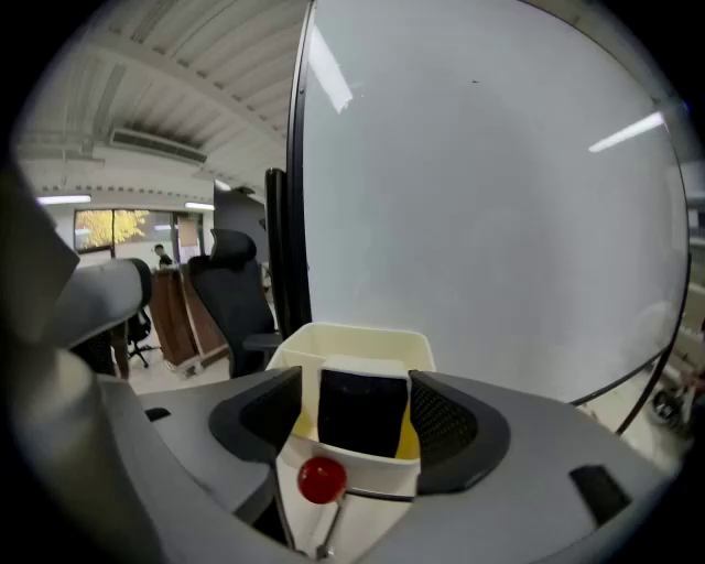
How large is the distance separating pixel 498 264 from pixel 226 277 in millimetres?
1030

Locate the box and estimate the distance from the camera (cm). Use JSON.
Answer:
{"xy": [354, 329], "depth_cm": 17.1}

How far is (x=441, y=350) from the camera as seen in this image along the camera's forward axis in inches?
6.20

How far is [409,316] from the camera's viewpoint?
0.16 m

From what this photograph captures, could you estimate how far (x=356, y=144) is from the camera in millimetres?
132

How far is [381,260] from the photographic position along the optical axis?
152 millimetres

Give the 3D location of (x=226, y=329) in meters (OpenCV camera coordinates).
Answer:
(-0.624, 0.239, 0.684)

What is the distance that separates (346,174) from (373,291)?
115 mm

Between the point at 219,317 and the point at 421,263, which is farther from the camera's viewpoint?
the point at 219,317

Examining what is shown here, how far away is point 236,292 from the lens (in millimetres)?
793

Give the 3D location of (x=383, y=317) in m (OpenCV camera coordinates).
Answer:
(0.031, 0.037, 0.164)

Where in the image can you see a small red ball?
(323, 480)

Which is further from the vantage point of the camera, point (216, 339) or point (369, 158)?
point (216, 339)

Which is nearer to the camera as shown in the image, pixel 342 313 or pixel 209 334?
pixel 342 313

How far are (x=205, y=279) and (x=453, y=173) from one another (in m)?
0.96

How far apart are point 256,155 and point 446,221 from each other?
12.219 feet

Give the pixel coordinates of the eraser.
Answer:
(358,414)

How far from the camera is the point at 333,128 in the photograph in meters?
0.13

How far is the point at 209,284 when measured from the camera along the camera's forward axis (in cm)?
66.5

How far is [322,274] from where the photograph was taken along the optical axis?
0.17m
